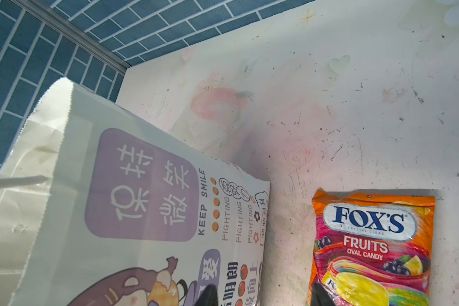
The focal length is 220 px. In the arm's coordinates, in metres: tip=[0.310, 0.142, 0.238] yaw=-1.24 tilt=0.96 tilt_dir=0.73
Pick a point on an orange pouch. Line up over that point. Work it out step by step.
Orange pouch: at (372, 248)
Spot straight below the gripper: (338, 276)
Error right in the picture ≈ 0.038 m
Error up in the picture ≈ 0.026 m
Picture right, in the arm's axes = (cos(yaw), sin(yaw)) = (cos(-1.24), sin(-1.24)) = (0.325, -0.946)
Picture up, in the arm's axes = (-sin(yaw), cos(yaw)) = (0.946, 0.325)
Move = error right × picture right + error up × picture up = 0.038 × (0.325, -0.946) + 0.026 × (0.946, 0.325) = (0.037, -0.027) m
New position = tip + move = (0.310, 0.142) + (0.037, -0.027) = (0.347, 0.115) m
Length of the move = √(0.037² + (-0.027)²) = 0.046 m
Lined up already (within 0.02 m)? 0.046 ≥ 0.02, so no
